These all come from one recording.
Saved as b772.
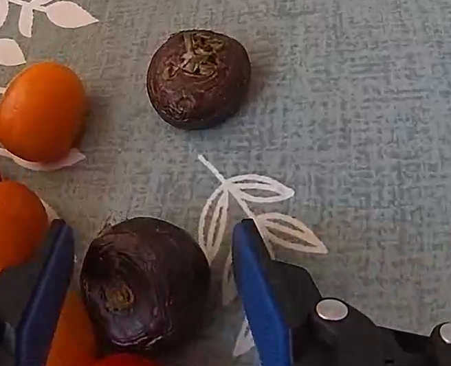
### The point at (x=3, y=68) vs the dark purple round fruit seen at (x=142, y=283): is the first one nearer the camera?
nope

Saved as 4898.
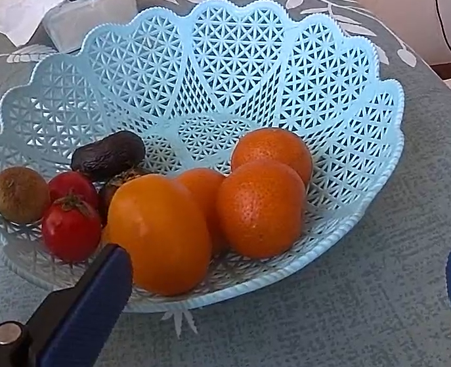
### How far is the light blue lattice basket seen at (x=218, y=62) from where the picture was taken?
26.7cm

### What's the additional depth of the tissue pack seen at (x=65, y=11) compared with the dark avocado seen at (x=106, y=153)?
13.3cm

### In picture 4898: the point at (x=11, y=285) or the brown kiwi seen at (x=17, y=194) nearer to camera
the brown kiwi seen at (x=17, y=194)

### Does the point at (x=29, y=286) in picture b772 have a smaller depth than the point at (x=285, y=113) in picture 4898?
yep

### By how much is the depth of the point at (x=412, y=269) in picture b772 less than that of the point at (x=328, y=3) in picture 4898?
25.5cm

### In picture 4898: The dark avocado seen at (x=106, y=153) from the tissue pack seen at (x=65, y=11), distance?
21.6cm

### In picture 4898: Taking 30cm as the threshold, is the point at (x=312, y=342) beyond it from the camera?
nope

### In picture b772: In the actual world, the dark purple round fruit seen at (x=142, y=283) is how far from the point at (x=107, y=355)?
2.9cm

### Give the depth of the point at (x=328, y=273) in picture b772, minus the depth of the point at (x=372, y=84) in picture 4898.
-6.9cm

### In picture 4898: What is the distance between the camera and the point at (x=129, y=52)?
26.4cm

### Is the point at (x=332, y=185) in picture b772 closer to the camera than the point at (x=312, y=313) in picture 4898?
yep

